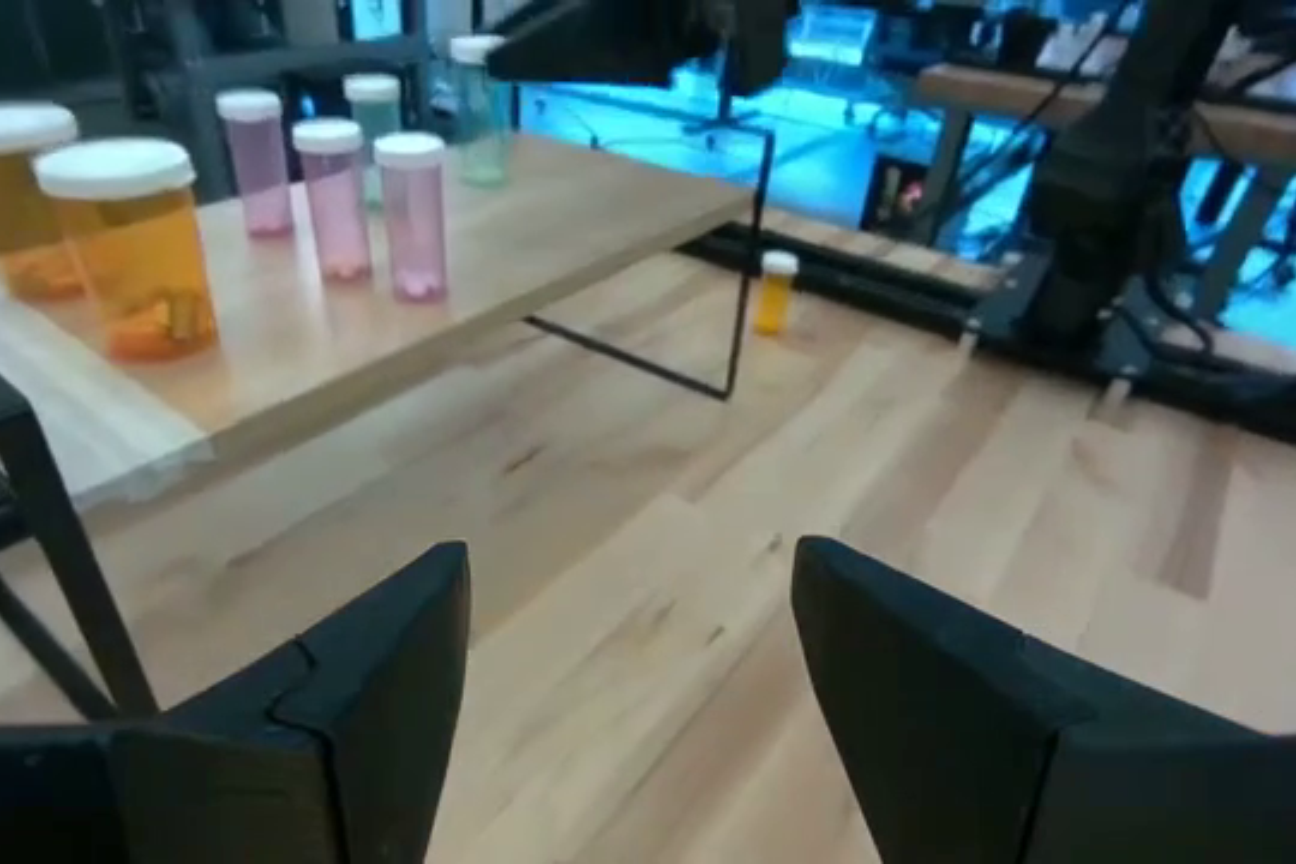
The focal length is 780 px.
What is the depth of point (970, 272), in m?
0.74
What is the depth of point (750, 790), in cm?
30.5
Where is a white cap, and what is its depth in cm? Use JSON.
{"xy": [111, 169], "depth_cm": 24.2}
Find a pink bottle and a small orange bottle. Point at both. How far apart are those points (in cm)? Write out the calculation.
Pink bottle: at (325, 140), depth ≈ 30.3 cm
Small orange bottle: at (778, 262), depth ≈ 59.8 cm
Gap in the image plane ≈ 26.1 cm
Depth gap = 59.8 − 30.3 = 29.5 cm
Distance = √(gap in the image plane² + depth gap²) = √(26.1² + 29.5²) = 39.4 cm
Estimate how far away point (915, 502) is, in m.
0.46
